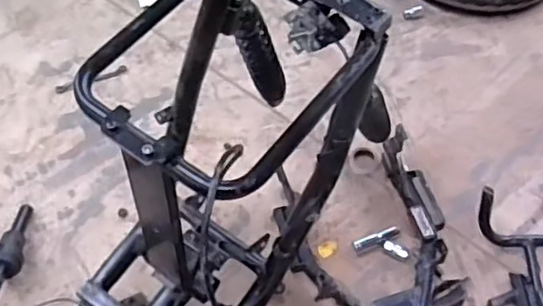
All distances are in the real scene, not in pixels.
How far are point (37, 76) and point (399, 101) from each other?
0.70 m

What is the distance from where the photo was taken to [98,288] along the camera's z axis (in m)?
0.83

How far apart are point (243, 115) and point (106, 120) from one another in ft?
2.00

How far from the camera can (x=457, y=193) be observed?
3.361 ft

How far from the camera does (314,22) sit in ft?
2.23

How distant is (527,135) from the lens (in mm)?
1104

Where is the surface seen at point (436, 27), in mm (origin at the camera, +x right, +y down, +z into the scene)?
(347, -262, 1278)

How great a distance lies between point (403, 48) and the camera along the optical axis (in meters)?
1.24

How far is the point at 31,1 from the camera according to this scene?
4.524 feet

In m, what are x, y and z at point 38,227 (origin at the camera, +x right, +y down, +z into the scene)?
(-0.374, 0.121, 1.021)

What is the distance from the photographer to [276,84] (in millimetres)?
964

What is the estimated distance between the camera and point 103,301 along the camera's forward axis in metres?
0.83

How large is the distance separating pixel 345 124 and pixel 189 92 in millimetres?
229

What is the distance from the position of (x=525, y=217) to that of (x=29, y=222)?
0.80m

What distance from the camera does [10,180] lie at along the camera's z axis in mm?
1083

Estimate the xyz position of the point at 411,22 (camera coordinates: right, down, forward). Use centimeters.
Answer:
(29.8, -27.5, 129.0)
